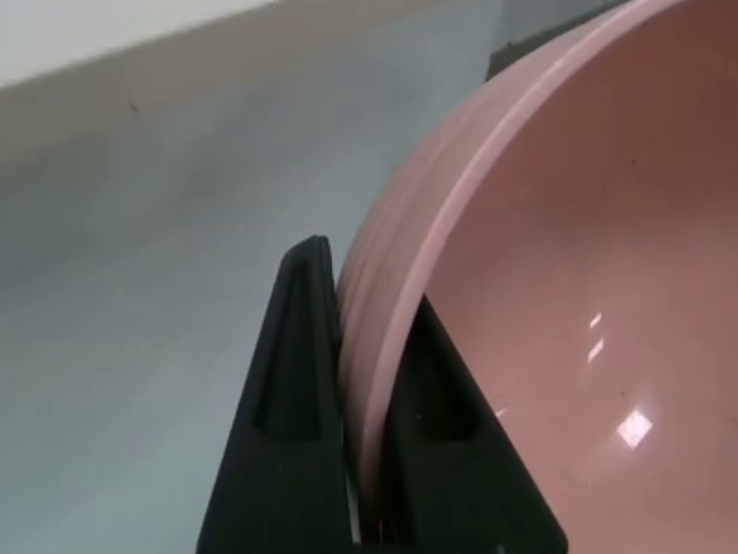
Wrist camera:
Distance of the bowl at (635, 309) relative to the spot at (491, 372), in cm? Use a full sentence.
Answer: The spot at (491, 372) and the bowl at (635, 309) sit about 4 cm from each other.
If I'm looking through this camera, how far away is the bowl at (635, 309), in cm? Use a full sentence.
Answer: The depth of the bowl at (635, 309) is 17 cm.
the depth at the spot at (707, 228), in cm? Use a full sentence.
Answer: From the viewpoint of this photo, the spot at (707, 228) is 16 cm away.
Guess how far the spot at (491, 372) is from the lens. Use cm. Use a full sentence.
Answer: The spot at (491, 372) lies at roughly 16 cm from the camera.
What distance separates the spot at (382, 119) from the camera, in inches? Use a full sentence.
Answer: From the lens, the spot at (382, 119) is about 10 in away.
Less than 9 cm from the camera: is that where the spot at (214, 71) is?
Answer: No.
